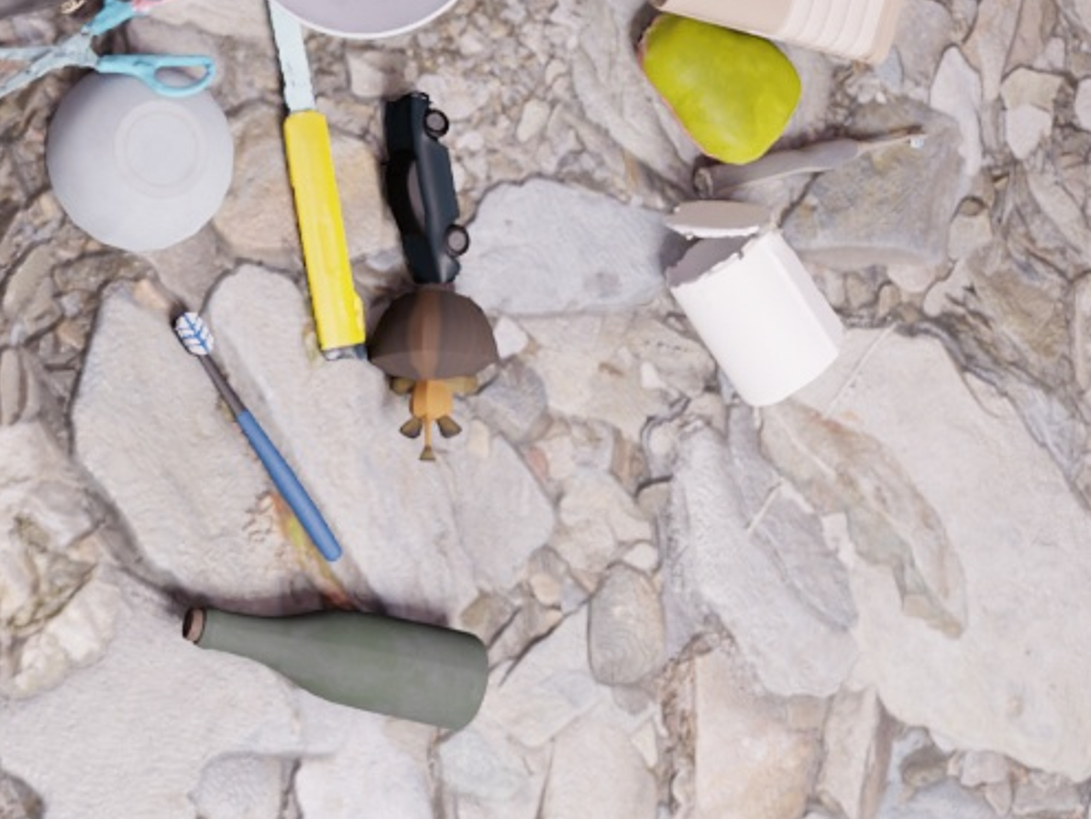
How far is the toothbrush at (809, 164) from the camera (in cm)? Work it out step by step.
Edges: (695, 186), (924, 136)
Real size across the line of sight ≈ 15.2 cm
Apparent size = sqrt((924 - 695)^2 + (186 - 136)^2) = 234 px
Focal length ≈ 2020 px
Distance from the camera = focal length * real size / apparent size = 2020 * 15.2 / 234 = 131.2 cm
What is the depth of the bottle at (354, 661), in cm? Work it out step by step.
Edges: (183, 619), (487, 685)
Real size across the line of sight ≈ 17.2 cm
Apparent size = sqrt((487 - 183)^2 + (685 - 619)^2) = 311 px
Distance from the camera = focal length * real size / apparent size = 2020 * 17.2 / 311 = 111.7 cm
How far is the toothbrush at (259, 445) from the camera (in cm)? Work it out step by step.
Edges: (179, 310), (337, 562)
Real size across the line of sight ≈ 16.6 cm
Apparent size = sqrt((337 - 179)^2 + (562 - 310)^2) = 297 px
Distance from the camera = focal length * real size / apparent size = 2020 * 16.6 / 297 = 112.9 cm
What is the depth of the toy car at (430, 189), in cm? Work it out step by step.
Edges: (408, 92), (442, 287)
Real size across the line of sight ≈ 11.4 cm
Apparent size = sqrt((442 - 408)^2 + (287 - 92)^2) = 198 px
Distance from the camera = focal length * real size / apparent size = 2020 * 11.4 / 198 = 116.3 cm
